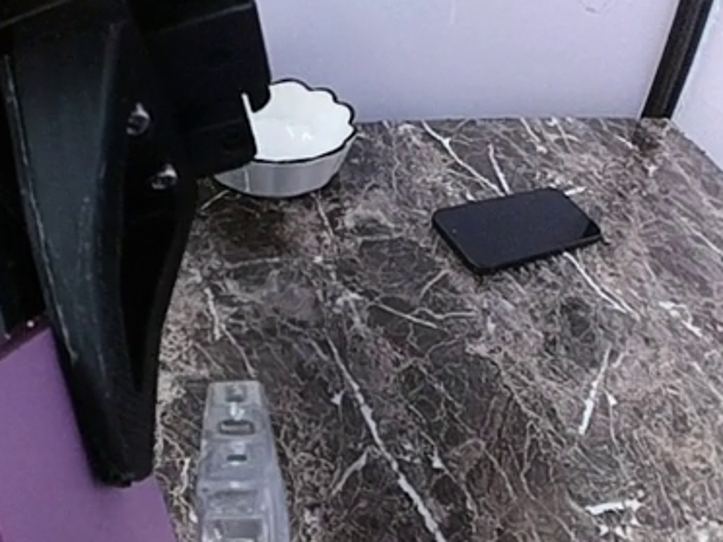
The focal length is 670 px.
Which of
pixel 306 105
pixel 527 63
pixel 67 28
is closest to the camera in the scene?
pixel 67 28

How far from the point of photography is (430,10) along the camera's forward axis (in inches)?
25.23

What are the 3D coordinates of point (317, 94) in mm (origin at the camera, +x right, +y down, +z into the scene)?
(-36, -158, 583)

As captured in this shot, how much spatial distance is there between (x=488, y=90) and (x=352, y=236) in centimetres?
32.0

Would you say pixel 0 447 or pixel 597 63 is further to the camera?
pixel 597 63

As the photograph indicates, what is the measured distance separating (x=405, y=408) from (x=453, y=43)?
1.409ft

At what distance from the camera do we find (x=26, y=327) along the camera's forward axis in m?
0.090

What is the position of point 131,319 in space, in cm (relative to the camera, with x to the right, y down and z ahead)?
(-4.3, 0.9, 12.0)

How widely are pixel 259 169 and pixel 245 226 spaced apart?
0.148 feet

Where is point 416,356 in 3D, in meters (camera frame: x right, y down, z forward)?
(0.036, 0.055, 0.431)

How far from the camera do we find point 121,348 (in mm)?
102

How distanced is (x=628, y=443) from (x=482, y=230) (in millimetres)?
203

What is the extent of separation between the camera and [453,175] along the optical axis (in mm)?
592

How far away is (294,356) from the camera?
1.361 ft

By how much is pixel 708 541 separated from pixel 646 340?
16.2 centimetres

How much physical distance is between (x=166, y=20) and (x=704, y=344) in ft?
1.594

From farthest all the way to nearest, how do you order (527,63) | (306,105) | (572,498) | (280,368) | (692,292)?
(527,63)
(306,105)
(692,292)
(280,368)
(572,498)

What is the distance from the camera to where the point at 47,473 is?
78mm

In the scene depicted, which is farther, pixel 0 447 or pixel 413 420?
pixel 413 420

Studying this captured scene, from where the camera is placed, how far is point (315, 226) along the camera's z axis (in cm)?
51.1

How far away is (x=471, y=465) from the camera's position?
1.231 ft

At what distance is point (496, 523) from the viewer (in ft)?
1.146

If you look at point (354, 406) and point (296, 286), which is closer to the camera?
point (354, 406)
